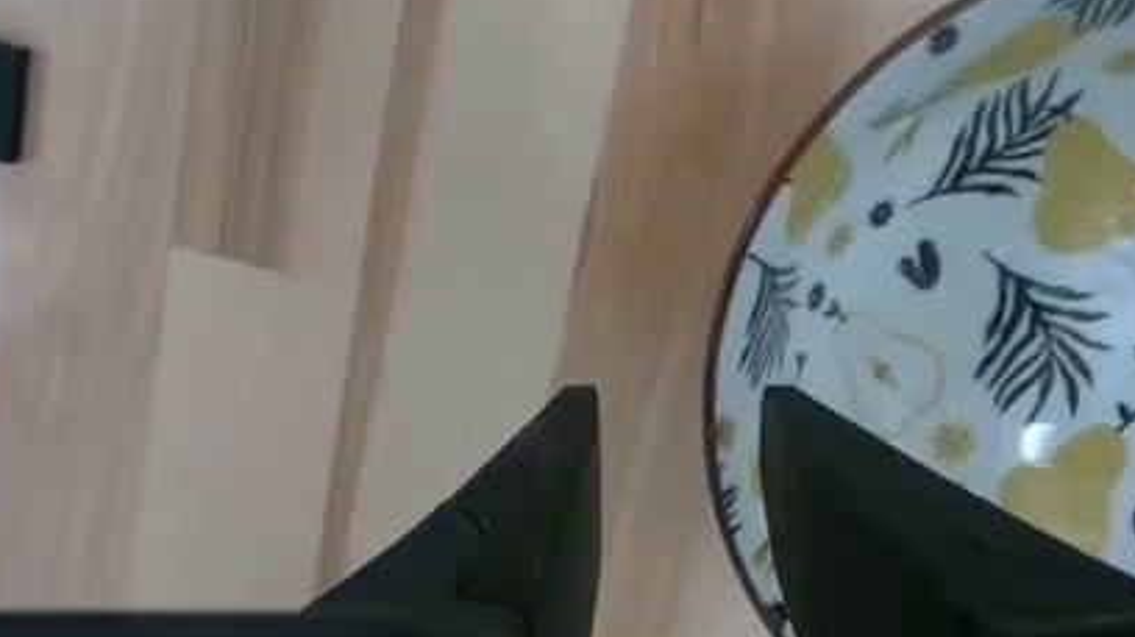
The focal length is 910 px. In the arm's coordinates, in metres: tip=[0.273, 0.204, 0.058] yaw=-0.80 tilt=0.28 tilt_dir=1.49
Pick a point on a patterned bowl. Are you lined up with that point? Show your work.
Patterned bowl: pixel (1105, 265)
Spot straight below the gripper: (712, 308)
Gap right in the image ≈ 0.068 m
Gap up in the image ≈ 0.010 m
Image right, in the arm's axes = (cos(yaw), sin(yaw)) = (cos(-0.80), sin(-0.80)) = (0.697, -0.717)
Image up, in the arm's axes = (-sin(yaw), cos(yaw)) = (0.717, 0.697)
Move = gap right × image right + gap up × image up = 0.068 × (0.697, -0.717) + 0.010 × (0.717, 0.697) = (0.055, -0.042) m
Target = tip + move = (0.273, 0.204) + (0.055, -0.042) = (0.328, 0.162) m
Distance to move = √(0.055² + (-0.042)²) = 0.069 m
Lined up (within 0.02 m)? 0.069 ≥ 0.02, so no
